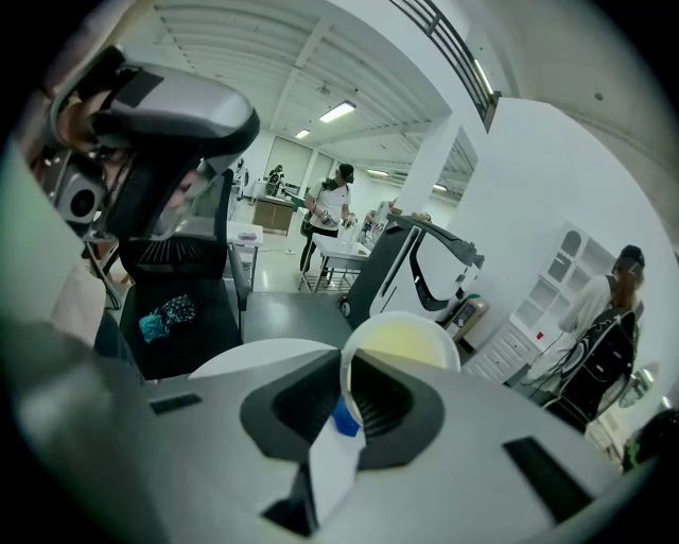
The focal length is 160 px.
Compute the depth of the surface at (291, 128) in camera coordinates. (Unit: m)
Maybe 3.65m.
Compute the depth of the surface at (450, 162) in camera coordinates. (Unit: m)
Maybe 2.54m.
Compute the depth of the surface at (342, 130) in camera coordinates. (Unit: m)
Maybe 3.19m.
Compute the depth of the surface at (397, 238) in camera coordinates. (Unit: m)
Maybe 1.09m.
